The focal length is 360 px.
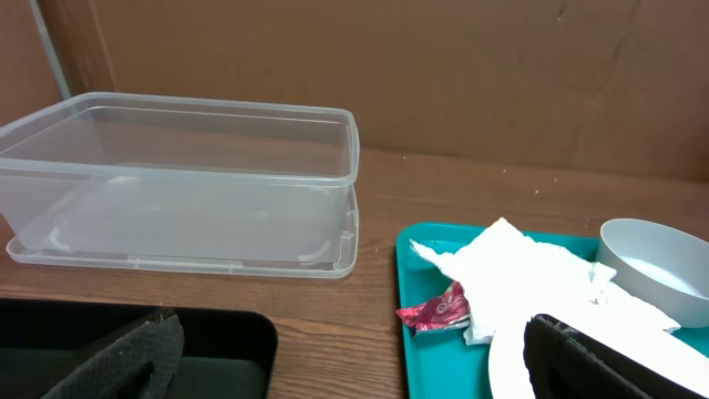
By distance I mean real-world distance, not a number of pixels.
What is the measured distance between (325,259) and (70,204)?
22.4 cm

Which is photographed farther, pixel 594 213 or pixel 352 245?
pixel 594 213

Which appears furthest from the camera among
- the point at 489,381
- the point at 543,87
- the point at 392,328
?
the point at 543,87

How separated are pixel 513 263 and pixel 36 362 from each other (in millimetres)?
393

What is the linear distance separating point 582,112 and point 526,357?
591mm

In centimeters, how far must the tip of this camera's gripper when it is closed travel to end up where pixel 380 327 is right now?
21.4

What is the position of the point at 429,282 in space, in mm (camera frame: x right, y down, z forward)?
(69, 77, 343)

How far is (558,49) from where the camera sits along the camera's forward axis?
51.9 centimetres

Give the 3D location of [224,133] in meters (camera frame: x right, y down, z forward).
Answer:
(-0.165, -0.084, 0.449)

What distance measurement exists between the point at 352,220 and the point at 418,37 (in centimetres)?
30.1

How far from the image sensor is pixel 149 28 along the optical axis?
22.27 inches

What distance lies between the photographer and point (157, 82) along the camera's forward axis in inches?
24.08

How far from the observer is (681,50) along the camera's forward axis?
50.9 centimetres

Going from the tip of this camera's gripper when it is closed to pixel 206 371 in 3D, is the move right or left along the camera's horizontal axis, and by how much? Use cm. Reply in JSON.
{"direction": "left", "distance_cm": 10.3}

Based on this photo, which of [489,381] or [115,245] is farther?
[115,245]

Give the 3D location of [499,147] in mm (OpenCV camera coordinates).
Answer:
(241, -89, 606)

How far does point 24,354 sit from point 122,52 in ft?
1.69

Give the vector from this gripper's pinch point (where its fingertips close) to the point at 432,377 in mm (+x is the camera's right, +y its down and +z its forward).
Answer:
(56, 94, 164)

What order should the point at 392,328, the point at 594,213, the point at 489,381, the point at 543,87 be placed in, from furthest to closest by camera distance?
1. the point at 543,87
2. the point at 594,213
3. the point at 392,328
4. the point at 489,381

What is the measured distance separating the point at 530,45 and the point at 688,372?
438 millimetres

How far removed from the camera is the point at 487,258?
1.196ft

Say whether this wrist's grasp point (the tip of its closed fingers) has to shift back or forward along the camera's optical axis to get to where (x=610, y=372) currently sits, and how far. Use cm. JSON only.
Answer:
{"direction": "back", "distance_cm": 3.0}

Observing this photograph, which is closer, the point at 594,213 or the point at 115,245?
the point at 115,245

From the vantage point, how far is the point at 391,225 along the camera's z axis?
42.5cm

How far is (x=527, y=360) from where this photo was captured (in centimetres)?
9.5

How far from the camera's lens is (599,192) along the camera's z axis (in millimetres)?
547

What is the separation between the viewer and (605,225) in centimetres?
36.6
